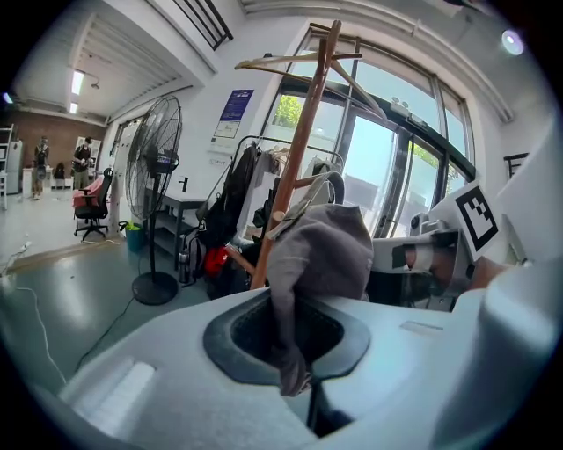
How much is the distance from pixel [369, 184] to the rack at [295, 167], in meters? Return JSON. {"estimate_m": 1.575}
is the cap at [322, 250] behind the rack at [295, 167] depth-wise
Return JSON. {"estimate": false}
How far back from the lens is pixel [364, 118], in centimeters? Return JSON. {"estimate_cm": 125.1}
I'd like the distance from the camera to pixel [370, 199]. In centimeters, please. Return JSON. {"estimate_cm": 139.9}
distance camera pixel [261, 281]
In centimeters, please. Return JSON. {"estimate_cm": 28.0}
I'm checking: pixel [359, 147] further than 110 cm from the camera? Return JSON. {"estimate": true}
